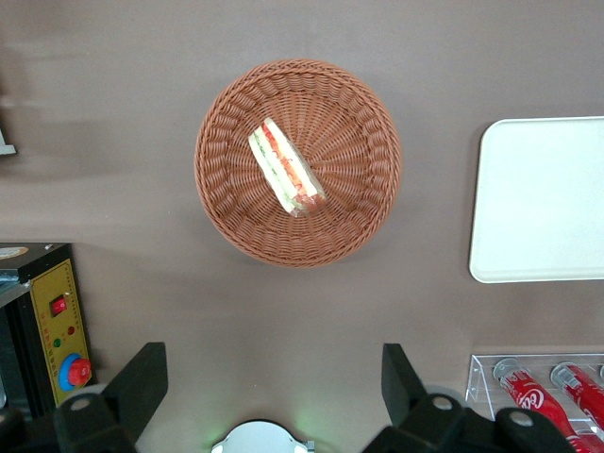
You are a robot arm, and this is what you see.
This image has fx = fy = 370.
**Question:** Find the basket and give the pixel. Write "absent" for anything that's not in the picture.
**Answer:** [364, 131]

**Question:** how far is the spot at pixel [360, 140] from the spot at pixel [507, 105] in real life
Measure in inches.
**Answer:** roughly 9.0 inches

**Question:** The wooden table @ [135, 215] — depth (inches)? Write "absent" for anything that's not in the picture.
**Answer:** absent

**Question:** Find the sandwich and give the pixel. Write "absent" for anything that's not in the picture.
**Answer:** [284, 167]

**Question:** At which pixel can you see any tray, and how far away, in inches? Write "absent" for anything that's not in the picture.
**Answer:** [542, 197], 22.9 inches

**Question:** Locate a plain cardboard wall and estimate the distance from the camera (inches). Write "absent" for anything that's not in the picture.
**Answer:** absent

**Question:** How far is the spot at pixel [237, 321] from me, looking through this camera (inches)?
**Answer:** It's about 25.5 inches away.

